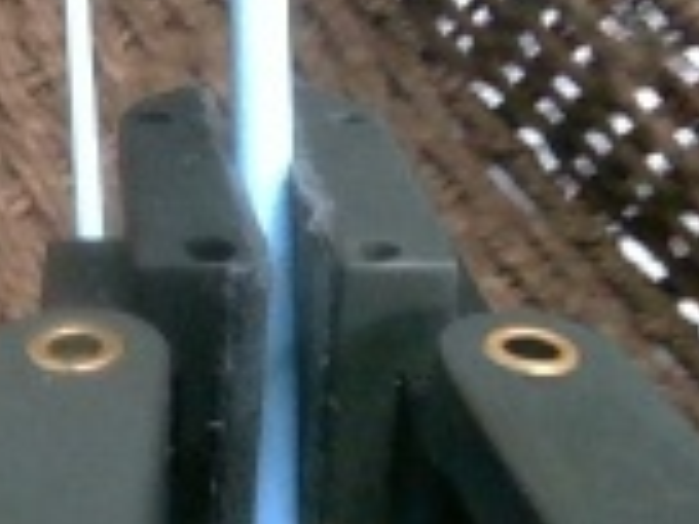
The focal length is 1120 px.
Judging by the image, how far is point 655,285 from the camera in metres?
0.256

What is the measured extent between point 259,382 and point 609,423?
0.028 metres

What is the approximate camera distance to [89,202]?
224mm

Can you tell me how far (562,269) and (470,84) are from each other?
4.8 centimetres

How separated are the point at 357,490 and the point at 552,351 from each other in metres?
0.019

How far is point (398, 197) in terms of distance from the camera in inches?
3.83

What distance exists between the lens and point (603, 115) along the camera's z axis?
24.3cm

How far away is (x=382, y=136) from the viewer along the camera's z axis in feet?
0.358

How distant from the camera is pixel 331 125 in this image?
110mm

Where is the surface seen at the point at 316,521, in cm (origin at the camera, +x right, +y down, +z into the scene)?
(-0.3, 2.1, 9.2)

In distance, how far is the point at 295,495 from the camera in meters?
0.095

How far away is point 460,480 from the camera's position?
0.078 m

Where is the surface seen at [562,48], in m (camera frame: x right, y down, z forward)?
(0.043, -0.044, 0.242)

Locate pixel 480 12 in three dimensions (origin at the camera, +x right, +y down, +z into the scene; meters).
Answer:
(0.028, -0.055, 0.256)

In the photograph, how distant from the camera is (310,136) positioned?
0.107m

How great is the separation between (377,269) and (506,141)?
0.184 meters
